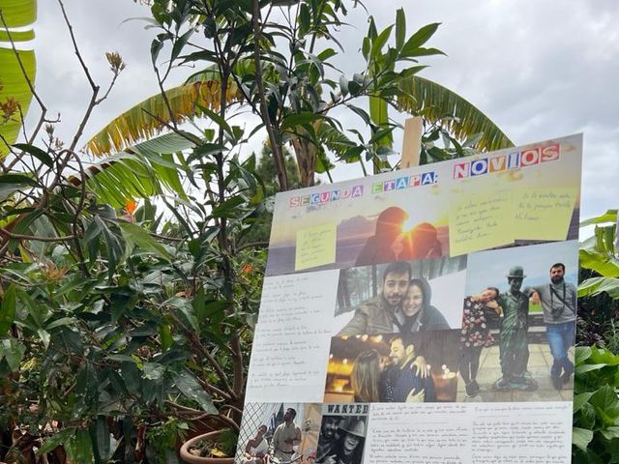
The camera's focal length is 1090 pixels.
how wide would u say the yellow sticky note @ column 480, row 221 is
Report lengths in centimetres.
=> Just about 9.8 cm.
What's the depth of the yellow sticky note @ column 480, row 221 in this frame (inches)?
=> Estimated at 66.8 in.
